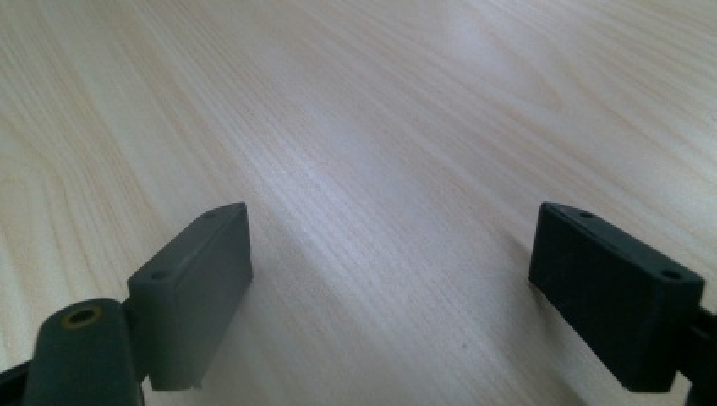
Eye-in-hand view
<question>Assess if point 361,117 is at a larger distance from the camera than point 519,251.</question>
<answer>yes</answer>
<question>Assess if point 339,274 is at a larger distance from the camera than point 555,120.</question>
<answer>no</answer>
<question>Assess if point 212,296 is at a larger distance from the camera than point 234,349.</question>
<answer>no</answer>
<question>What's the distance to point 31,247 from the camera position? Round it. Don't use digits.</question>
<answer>eleven centimetres</answer>
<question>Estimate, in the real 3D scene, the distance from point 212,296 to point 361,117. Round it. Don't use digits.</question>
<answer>eight centimetres</answer>
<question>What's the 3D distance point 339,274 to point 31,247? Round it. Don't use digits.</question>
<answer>nine centimetres</answer>
